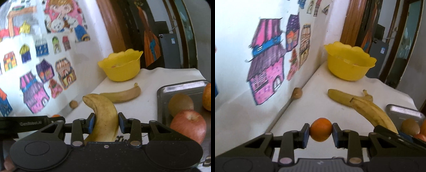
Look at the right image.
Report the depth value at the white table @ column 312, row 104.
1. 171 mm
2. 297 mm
2. 297 mm
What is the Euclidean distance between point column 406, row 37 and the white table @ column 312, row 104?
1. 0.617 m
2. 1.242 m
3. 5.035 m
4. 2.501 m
4. 2.501 m
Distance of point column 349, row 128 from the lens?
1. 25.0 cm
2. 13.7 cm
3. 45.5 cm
1. 25.0 cm
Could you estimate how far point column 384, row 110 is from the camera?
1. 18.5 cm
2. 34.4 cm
2. 34.4 cm
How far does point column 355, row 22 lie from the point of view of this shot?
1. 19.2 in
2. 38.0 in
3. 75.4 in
1. 19.2 in
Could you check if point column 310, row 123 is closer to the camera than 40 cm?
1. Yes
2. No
1. Yes
